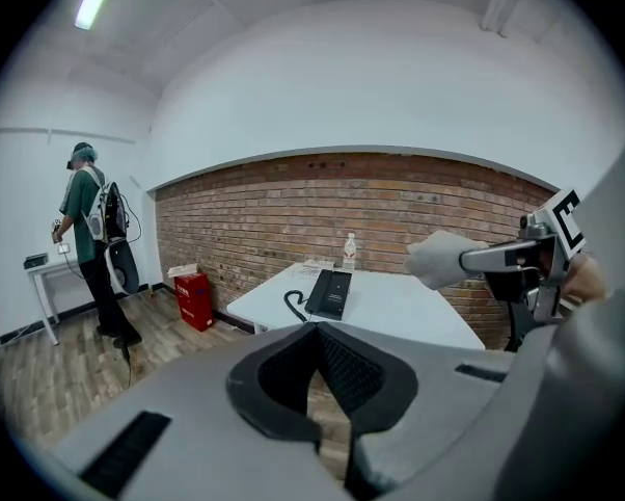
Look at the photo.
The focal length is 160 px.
measured depth of the telephone near (330,290) (m): 0.52
camera depth of the point at (172,226) (m): 1.51
est. distance the telephone near (330,290) to the point at (401,205) (m): 0.64
the point at (216,183) distance from viewpoint (m): 1.17
farther from viewpoint the point at (401,205) vs the point at (170,241): point at (170,241)
camera range to the point at (425,265) (m): 0.21
viewer distance to the point at (352,295) (m): 0.62
the point at (352,295)–the point at (425,265) distance (m): 0.44
